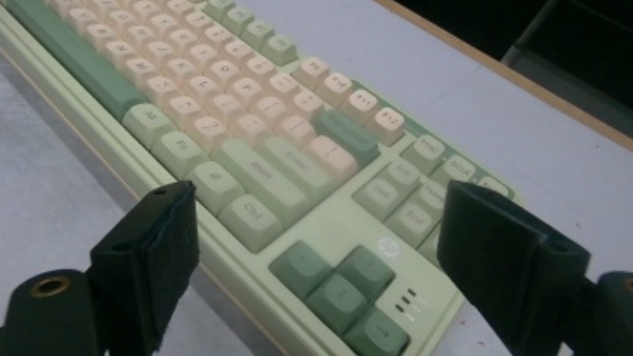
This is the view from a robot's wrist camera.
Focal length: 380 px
(1) I need the width of the Ctrl key at pixel [247, 216].
Options: 11 millimetres | 21 millimetres
Solution: 21 millimetres
(2) Which one is closer up, the keyboard or the Ctrl key at pixel [247, 216]?
Options: the keyboard | the Ctrl key
Solution: the Ctrl key
